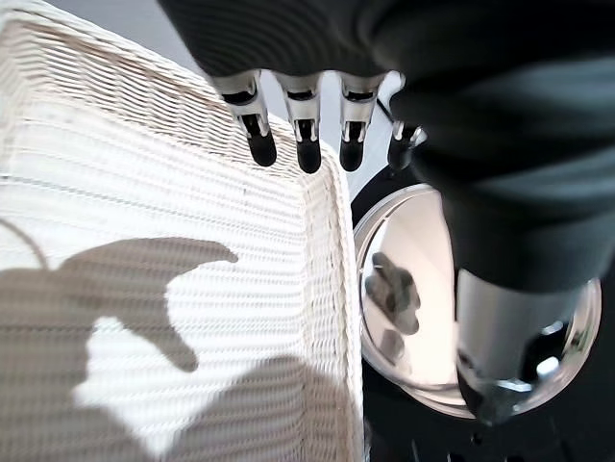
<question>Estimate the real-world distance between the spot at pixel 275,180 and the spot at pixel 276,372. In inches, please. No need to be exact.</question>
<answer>roughly 8 in</answer>
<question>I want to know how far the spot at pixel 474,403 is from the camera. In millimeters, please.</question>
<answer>roughly 101 mm</answer>
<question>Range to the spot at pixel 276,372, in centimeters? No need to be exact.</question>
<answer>roughly 28 cm</answer>
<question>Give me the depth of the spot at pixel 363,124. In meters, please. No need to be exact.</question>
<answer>roughly 0.15 m</answer>
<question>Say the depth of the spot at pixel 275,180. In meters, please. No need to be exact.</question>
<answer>roughly 0.34 m</answer>
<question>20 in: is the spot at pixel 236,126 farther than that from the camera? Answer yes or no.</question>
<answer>no</answer>
